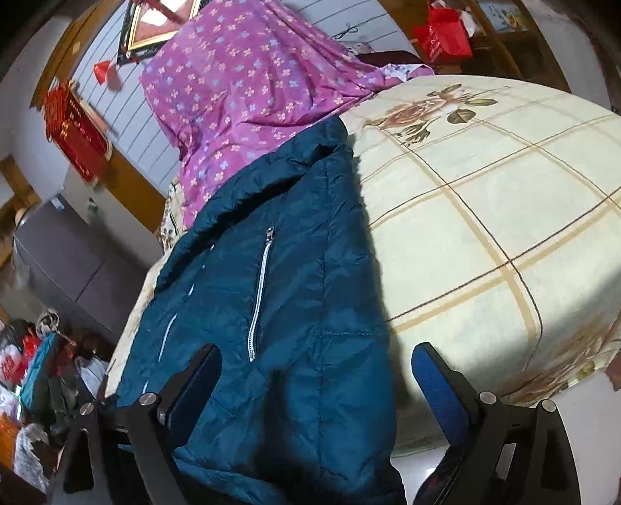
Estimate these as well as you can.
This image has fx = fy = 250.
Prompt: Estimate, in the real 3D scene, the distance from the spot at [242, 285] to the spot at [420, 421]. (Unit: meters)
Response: 0.202

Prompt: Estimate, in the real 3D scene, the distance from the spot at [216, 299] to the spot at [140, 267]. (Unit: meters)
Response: 2.018

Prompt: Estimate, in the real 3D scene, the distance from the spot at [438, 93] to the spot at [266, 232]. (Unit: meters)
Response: 0.456

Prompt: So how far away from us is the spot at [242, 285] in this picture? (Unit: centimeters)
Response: 24.3

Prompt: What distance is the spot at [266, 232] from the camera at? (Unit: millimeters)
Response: 302

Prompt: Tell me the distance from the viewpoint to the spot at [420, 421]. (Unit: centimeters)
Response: 8.8

